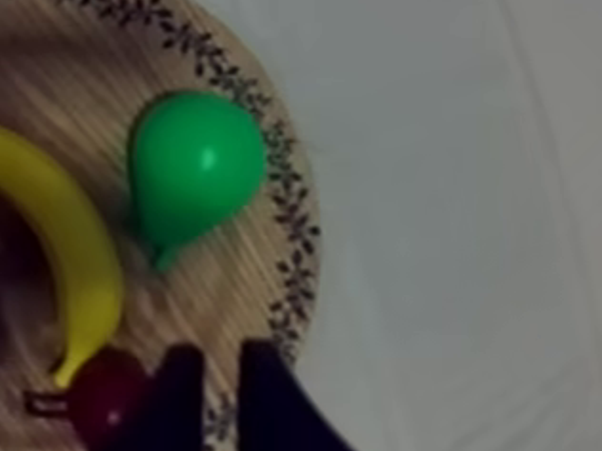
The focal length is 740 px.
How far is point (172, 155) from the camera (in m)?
0.343
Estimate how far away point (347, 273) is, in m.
0.435
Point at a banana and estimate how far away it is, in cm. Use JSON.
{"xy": [56, 235], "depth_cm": 33.9}
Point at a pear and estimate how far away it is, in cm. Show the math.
Pixel: (197, 164)
Opposite edges: (130, 207), (251, 114)
Size in the image = sqrt((251 - 130)**2 + (207 - 114)**2) = 153 px
Physical size ~ 7.5 cm
Depth = focal length * physical size / size in the image = 740 * 7.5 / 153 = 36.3 cm
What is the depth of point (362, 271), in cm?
43.9
